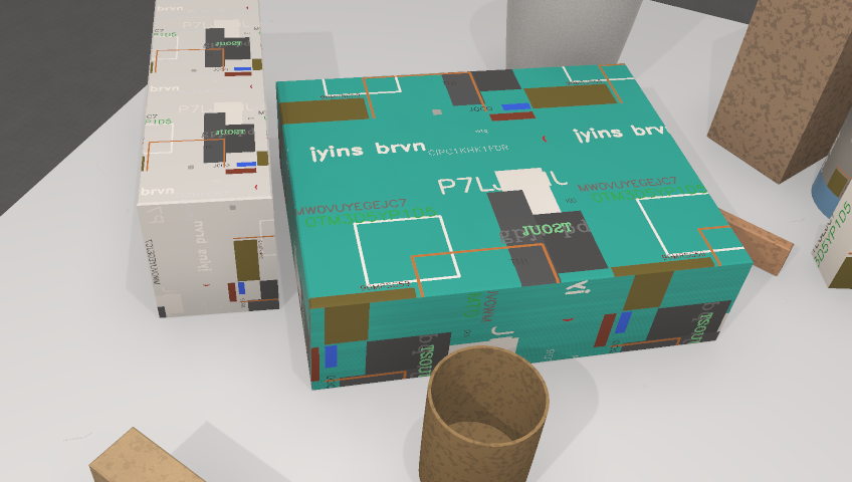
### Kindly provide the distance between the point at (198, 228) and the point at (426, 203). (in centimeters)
9.9

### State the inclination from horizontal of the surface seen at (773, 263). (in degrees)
90

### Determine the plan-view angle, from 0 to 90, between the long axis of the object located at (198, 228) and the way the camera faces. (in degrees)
14

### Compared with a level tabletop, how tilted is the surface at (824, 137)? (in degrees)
90

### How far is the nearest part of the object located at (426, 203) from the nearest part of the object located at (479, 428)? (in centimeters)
2.7

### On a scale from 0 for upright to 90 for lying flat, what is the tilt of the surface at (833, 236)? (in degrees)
0

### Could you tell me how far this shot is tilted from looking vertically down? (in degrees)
46

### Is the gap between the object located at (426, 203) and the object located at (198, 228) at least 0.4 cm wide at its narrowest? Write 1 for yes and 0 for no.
1

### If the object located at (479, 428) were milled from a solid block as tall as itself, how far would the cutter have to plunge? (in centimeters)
4.9

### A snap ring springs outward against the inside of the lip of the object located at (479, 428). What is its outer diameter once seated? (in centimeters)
4.2

